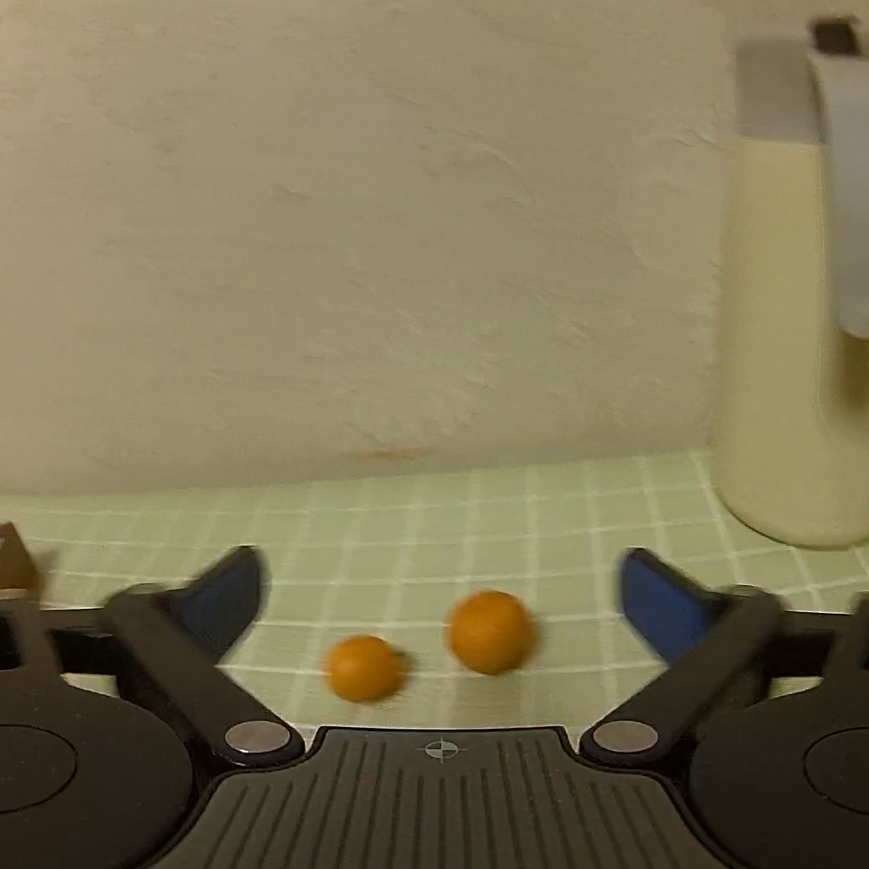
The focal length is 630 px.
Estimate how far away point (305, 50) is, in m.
0.334
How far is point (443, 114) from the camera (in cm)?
34.5
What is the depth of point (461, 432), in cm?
44.0
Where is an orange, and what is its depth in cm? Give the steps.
Pixel: (491, 630)
Opposite edges: (447, 633), (536, 633)
Apparent size = 536 - 447 = 89 px
True size: about 3.9 cm
Distance = focal length * true size / apparent size = 630 * 3.9 / 89 = 27.6 cm
